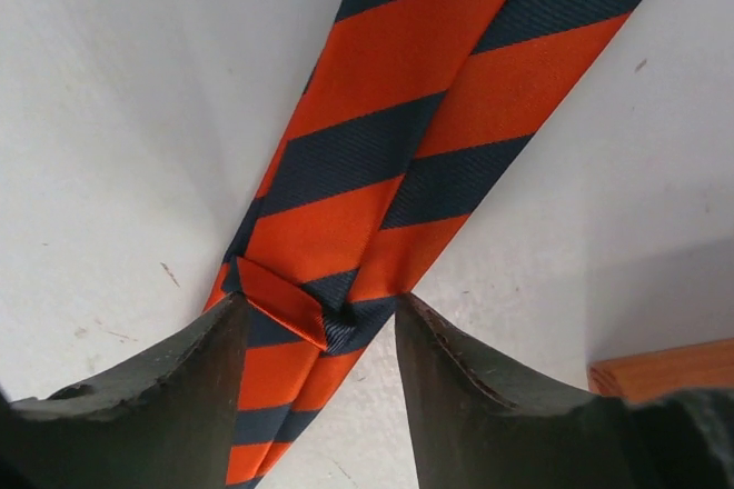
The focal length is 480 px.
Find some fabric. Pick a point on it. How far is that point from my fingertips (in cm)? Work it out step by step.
Where the fingertips would meet: pixel (318, 302), depth ≈ 14.9 cm
Fabric: pixel (456, 58), depth ≈ 11.7 cm
Ahead = object depth − fingertip depth = 11.7 − 14.9 = -3.2 cm
Right of the fingertips ≈ 3.4 cm
Down from the fingertips ≈ -6.4 cm
Total distance = √(ahead² + right² + down²) = √((-3.2)² + 3.4² + (-6.4)²) = 7.9 cm
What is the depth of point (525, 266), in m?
0.15
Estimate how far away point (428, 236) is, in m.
0.14
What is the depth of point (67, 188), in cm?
15.5
